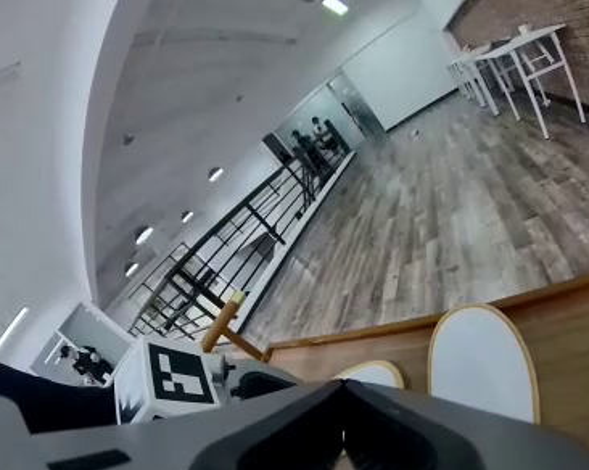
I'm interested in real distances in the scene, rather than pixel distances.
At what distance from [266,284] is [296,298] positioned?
3.032ft

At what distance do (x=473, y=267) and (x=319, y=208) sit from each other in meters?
3.491

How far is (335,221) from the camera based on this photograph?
316.7 centimetres

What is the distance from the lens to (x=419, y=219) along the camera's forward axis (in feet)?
5.677

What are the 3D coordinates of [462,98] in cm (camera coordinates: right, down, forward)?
(300.3, -268.8, 364.6)

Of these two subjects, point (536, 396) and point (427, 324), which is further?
point (427, 324)

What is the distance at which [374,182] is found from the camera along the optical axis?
3297mm

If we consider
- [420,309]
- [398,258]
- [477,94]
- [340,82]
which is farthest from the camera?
[340,82]

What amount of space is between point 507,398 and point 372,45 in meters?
5.724

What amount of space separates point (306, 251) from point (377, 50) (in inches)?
168.33

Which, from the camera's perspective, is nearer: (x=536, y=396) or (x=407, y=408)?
(x=407, y=408)

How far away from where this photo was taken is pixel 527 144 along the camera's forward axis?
4.422ft

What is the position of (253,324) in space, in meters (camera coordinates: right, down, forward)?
(-0.463, 0.949, 2.547)

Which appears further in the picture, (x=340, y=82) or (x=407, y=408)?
(x=340, y=82)

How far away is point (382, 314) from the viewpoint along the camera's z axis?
4.164ft

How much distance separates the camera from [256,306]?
2.873 meters

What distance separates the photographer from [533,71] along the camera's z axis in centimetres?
106.6

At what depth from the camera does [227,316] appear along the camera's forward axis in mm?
486

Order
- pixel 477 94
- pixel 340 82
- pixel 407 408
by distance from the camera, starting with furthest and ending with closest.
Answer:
pixel 340 82 → pixel 477 94 → pixel 407 408

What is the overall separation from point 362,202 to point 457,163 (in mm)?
1281

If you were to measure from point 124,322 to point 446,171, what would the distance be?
22.397ft

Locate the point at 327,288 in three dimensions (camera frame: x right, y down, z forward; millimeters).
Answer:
(265, 445, 1961)

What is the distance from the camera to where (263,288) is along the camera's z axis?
9.951ft
